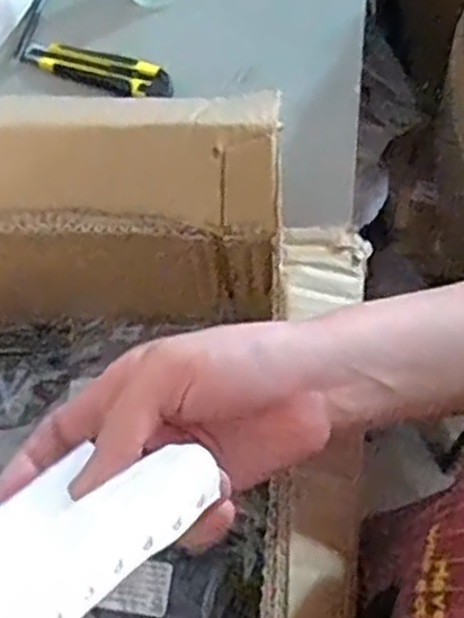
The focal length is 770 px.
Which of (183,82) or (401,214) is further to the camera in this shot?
(401,214)

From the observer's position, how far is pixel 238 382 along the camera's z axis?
0.32 m

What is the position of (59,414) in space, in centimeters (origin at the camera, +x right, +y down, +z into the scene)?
(-8.1, 4.9, 36.9)

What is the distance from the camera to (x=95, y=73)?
2.362ft

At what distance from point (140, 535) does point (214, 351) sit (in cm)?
8.7

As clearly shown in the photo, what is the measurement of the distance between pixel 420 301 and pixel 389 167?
0.96m

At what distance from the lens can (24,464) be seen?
359 millimetres

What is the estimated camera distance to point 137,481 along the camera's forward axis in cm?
27.9

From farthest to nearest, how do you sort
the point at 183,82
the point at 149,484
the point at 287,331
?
the point at 183,82, the point at 287,331, the point at 149,484

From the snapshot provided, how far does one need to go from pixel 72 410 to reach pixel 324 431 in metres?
0.12

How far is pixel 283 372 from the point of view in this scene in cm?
33.0

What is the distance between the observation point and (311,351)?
340 millimetres

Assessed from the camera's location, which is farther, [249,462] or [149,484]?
[249,462]

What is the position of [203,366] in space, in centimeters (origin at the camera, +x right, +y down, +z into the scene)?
(-1.2, 2.3, 32.3)

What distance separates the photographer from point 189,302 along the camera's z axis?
0.55 m

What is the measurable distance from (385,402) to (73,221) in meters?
0.22

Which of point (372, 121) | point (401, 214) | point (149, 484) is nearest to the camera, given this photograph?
point (149, 484)

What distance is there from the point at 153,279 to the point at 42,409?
4.53 inches

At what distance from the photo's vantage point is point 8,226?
46.8 centimetres

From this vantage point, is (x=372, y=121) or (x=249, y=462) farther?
(x=372, y=121)

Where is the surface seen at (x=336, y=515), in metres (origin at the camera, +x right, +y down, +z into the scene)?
(0.053, 0.104, 0.405)

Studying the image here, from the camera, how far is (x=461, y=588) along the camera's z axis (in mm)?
327

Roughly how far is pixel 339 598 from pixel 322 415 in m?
0.10
